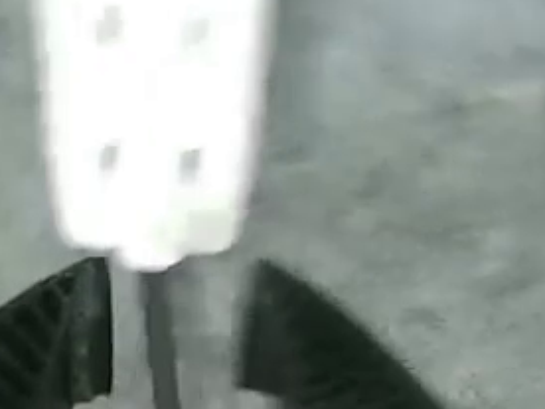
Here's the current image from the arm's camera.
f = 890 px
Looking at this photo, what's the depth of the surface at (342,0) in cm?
around 14.0 centimeters
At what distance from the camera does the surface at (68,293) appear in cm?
around 11.9 centimeters
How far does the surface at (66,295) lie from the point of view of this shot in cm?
around 11.8 centimeters
